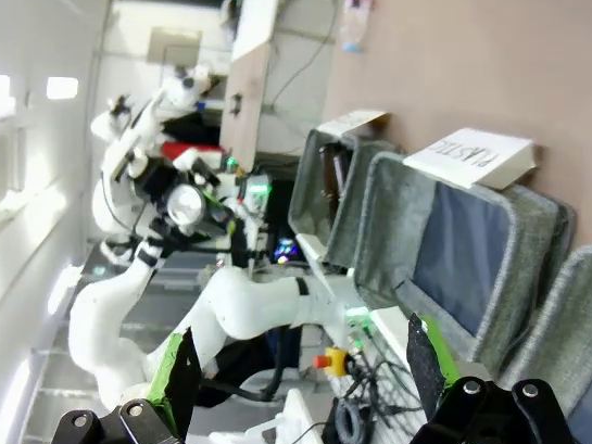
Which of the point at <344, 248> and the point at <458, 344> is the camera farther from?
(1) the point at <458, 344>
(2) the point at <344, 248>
(2)
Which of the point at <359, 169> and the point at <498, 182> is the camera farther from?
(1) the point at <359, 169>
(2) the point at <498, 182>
(1)
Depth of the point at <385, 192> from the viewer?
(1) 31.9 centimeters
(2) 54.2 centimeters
(2)
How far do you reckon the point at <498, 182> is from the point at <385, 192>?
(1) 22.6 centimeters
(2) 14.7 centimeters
(1)
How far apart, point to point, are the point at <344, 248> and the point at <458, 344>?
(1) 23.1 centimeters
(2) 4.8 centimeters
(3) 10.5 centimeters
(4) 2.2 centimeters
(1)
